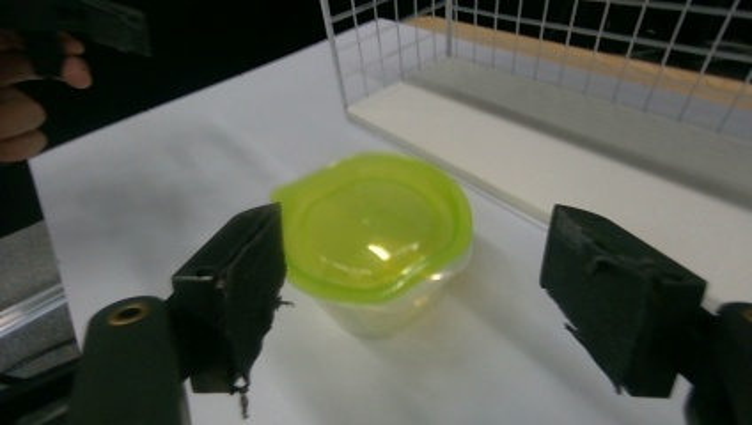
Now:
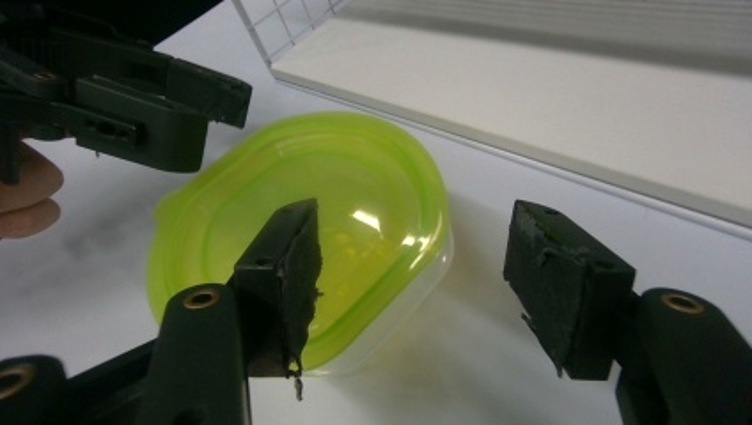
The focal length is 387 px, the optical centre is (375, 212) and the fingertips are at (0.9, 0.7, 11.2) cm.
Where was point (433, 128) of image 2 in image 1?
[466, 182]
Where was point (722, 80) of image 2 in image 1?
[687, 191]
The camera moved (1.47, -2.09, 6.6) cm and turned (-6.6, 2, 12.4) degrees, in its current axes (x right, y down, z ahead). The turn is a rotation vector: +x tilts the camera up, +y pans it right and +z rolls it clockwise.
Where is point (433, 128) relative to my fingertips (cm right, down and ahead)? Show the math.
Same point in image 1: (466, 182)
Lens distortion: small
With the camera's turn undone = (466, 182) rotated by (6.6, -2, -12.4) degrees = (440, 120)
Disparity in y = 120 - 128 = -8 px, too small to triangulate
Depth ≈ 22.8 cm
Right of the camera = (x - centre x) × depth / focal length = (433 - 375) × 22.8 / 387 = 3.4 cm
Down from the camera = (y - centre y) × depth / focal length = (128 - 212) × 22.8 / 387 = -4.9 cm
Offset = (right, down, depth) - fingertips = (3.4, -4.9, 22.8) - (0.9, 0.7, 11.2) = (2.5, -5.6, 11.6) cm
Would closing now pinch that exact spot? no
